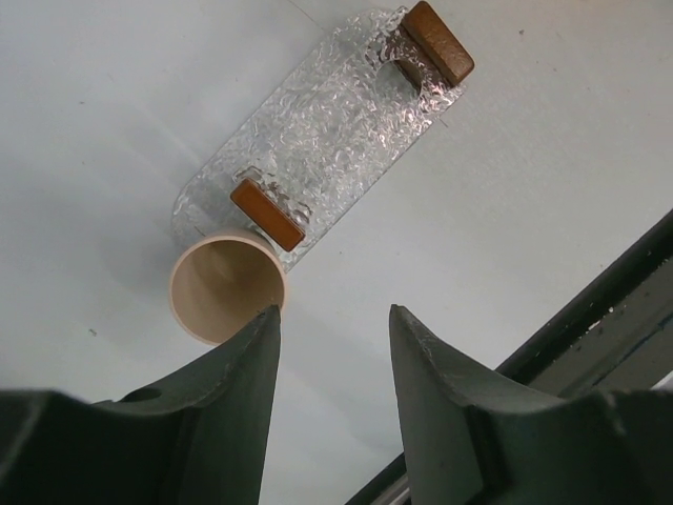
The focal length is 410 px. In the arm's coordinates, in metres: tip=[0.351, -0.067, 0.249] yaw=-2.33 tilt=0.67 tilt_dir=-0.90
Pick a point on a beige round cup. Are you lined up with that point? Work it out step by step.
Beige round cup: at (227, 278)
Spot straight below the gripper: (310, 219)
Gap right in the image ≈ -0.076 m
Gap up in the image ≈ -0.049 m
Image right, in the arm's axes = (cos(yaw), sin(yaw)) = (cos(-2.33), sin(-2.33)) = (-0.688, -0.725)
Image up, in the arm's axes = (-sin(yaw), cos(yaw)) = (0.725, -0.688)
Move = gap right · image right + gap up · image up = -0.076 · (-0.688, -0.725) + (-0.049) · (0.725, -0.688) = (0.017, 0.089) m
Goal = tip + move = (0.351, -0.067) + (0.017, 0.089) = (0.368, 0.022) m
Length of the move = √(0.017² + 0.089²) = 0.091 m
Lined up (within 0.02 m)? 0.091 ≥ 0.02, so no
